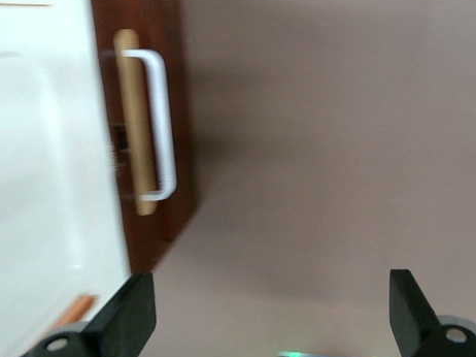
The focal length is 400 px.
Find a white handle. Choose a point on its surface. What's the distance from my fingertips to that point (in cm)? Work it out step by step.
Where the fingertips would meet: pixel (269, 259), depth ≈ 16.3 cm
White handle: pixel (157, 83), depth ≈ 41.5 cm
Forward = object depth - fingertip depth = 41.5 - 16.3 = 25.2 cm
Right of the fingertips ≈ -13.5 cm
Down from the fingertips ≈ -10.2 cm
Distance = sqrt(forward^2 + right^2 + down^2) = sqrt(25.2^2 + (-13.5)^2 + (-10.2)^2) = 30.4 cm
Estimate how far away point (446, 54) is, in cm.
51.5
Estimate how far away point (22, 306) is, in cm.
28.7
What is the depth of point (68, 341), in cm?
10.4
